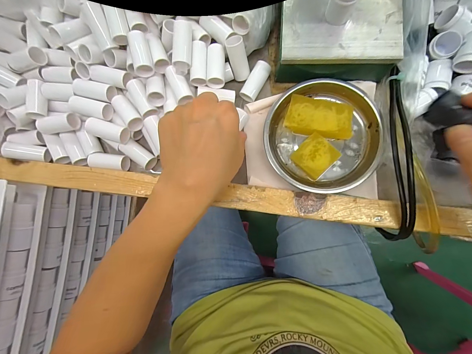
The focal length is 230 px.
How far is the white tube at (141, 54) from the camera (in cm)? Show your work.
Edges: (135, 30), (146, 77)
Actual size ≈ 5.6 cm
Apparent size = √((146 - 135)² + (77 - 30)²) = 48 px
Distance from the camera = focal length × actual size / apparent size = 230 × 5.6 / 48 = 26.8 cm
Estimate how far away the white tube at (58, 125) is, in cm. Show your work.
Edges: (36, 126), (80, 119)
Actual size ≈ 5.6 cm
Apparent size = √((80 - 36)² + (126 - 119)²) = 45 px
Distance from the camera = focal length × actual size / apparent size = 230 × 5.6 / 45 = 28.6 cm
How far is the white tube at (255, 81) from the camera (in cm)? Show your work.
Edges: (266, 62), (245, 100)
Actual size ≈ 5.4 cm
Apparent size = √((266 - 245)² + (100 - 62)²) = 43 px
Distance from the camera = focal length × actual size / apparent size = 230 × 5.4 / 43 = 28.9 cm
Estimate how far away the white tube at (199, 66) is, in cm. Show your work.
Edges: (198, 40), (197, 86)
Actual size ≈ 5.5 cm
Apparent size = √((198 - 197)² + (86 - 40)²) = 46 px
Distance from the camera = focal length × actual size / apparent size = 230 × 5.5 / 46 = 27.5 cm
